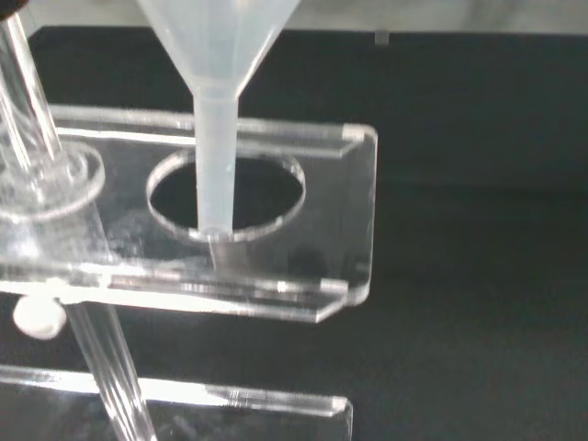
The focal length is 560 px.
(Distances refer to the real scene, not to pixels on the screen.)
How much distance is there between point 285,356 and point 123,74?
431 millimetres

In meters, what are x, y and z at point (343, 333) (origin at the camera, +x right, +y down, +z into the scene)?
(0.029, 0.070, 0.348)

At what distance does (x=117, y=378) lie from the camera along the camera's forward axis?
8.96 inches

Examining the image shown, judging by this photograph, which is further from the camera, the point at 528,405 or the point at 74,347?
the point at 74,347

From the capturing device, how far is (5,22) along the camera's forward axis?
141 millimetres

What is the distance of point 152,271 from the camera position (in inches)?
5.44

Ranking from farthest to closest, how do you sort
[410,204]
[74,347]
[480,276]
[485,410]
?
1. [410,204]
2. [480,276]
3. [74,347]
4. [485,410]

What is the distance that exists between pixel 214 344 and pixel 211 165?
221mm

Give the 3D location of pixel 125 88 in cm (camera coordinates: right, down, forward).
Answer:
(-18.5, -14.4, 61.0)

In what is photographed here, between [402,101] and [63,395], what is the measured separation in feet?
1.366

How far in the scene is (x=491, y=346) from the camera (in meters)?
0.339

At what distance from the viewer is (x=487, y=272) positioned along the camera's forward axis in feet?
1.270

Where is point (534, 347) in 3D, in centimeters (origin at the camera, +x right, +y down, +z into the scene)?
(14.2, 7.6, 33.9)

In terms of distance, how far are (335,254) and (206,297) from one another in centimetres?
3.4

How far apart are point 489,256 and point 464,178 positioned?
3.71 inches

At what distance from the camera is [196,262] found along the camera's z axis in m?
0.140

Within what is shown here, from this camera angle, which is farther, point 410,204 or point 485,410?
point 410,204

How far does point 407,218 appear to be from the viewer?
43.3 centimetres

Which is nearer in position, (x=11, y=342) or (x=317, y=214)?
(x=317, y=214)

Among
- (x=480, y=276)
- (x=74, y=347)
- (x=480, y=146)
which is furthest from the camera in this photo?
(x=480, y=146)

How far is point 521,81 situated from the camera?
604 mm

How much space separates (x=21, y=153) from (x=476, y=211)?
0.351 metres

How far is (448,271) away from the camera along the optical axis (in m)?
0.388
